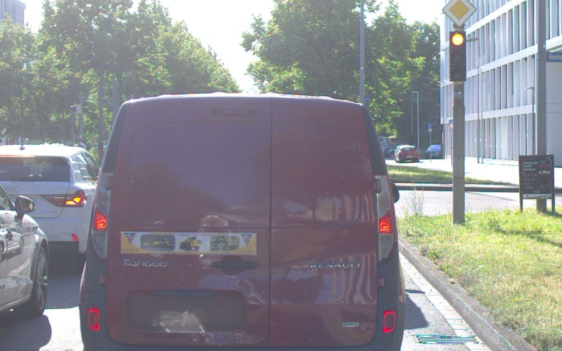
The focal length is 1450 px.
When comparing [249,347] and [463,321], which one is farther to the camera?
[463,321]

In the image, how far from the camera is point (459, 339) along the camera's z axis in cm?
1165

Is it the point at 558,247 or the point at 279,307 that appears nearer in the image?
the point at 279,307

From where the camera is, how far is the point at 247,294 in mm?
7478

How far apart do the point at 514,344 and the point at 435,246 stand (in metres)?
8.19

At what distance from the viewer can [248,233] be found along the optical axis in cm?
747

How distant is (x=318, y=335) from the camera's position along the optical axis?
7.49 meters

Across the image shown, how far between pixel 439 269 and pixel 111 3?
174 ft

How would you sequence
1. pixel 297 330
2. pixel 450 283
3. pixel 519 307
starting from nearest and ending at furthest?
pixel 297 330 → pixel 519 307 → pixel 450 283

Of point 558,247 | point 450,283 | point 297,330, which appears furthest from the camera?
point 558,247

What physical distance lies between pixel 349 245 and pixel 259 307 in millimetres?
566

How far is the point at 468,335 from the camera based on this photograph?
39.0 feet

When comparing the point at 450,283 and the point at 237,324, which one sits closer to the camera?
the point at 237,324

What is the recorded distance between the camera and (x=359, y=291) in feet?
24.6

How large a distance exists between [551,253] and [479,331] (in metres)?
6.05

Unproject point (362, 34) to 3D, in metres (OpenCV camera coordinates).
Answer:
(3.72, -6.37, 65.91)

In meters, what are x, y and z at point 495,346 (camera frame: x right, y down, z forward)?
(1.67, 1.32, 11.25)

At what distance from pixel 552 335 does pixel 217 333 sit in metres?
3.73

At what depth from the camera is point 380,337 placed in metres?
7.51

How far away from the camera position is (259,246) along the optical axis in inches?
295

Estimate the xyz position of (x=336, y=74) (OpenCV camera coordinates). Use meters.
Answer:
(2.52, -4.57, 65.70)

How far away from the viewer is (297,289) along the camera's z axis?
7496mm

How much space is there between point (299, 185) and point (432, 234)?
45.4 feet
